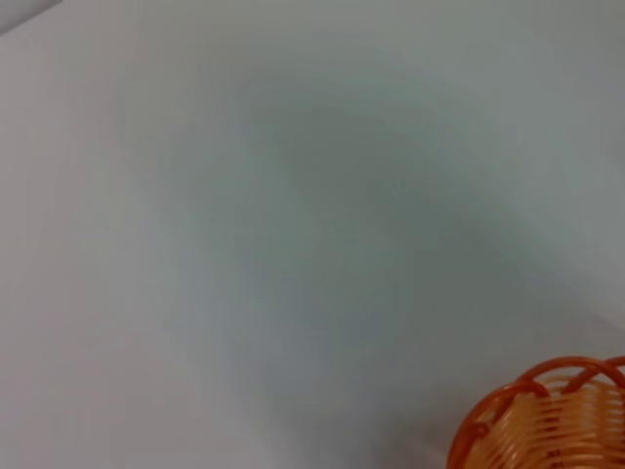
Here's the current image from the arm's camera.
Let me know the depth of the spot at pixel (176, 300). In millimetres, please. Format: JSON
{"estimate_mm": 227}
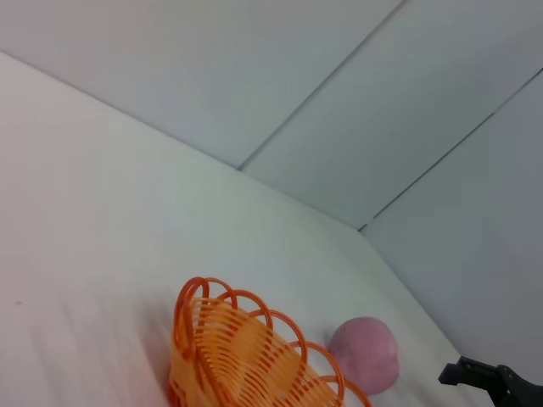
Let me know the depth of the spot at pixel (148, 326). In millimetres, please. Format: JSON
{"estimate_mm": 282}
